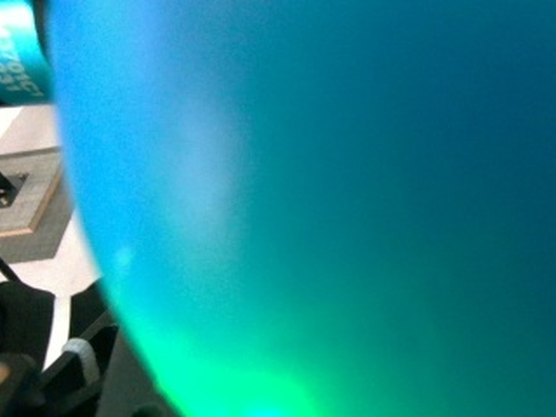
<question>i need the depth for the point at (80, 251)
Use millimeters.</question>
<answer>Approximately 1253 mm</answer>
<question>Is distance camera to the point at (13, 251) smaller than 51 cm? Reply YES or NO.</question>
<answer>NO</answer>
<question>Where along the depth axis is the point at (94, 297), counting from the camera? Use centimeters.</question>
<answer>Approximately 36.8 cm</answer>
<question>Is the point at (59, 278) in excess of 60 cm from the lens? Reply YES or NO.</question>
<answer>YES</answer>
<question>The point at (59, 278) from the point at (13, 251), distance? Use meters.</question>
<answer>Approximately 0.235 m</answer>
